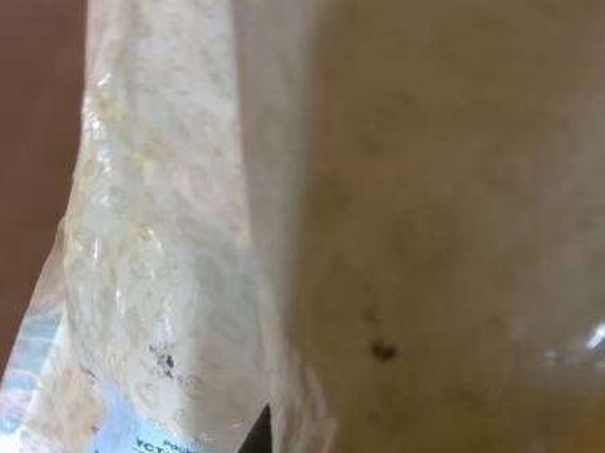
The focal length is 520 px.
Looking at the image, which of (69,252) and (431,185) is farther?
(69,252)

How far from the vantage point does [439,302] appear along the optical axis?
0.145m

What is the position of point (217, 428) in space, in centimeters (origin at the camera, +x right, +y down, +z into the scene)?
(-2.4, 5.8, 14.6)

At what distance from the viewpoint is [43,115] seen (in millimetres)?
150

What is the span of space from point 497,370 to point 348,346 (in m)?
0.044

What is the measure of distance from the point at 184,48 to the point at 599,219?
4.75 inches

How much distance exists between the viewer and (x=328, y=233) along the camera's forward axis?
14.7cm

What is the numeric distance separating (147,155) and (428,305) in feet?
0.297

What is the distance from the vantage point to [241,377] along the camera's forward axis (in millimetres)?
150

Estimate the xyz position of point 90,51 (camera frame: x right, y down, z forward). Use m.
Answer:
(-0.057, -0.047, 0.141)

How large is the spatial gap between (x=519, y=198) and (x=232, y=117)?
0.266 ft

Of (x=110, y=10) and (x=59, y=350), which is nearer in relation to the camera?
(x=110, y=10)

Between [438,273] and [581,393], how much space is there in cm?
5.7

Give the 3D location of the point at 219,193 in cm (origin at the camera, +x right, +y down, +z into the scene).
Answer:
(-2.4, -0.9, 15.0)

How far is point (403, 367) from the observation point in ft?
0.484

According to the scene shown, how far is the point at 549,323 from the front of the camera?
14.6 centimetres

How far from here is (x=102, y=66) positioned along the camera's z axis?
0.474 feet

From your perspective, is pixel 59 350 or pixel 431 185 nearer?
pixel 431 185

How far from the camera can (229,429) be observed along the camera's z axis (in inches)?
5.70

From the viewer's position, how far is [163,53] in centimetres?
14.0

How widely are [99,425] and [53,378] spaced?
0.021 metres
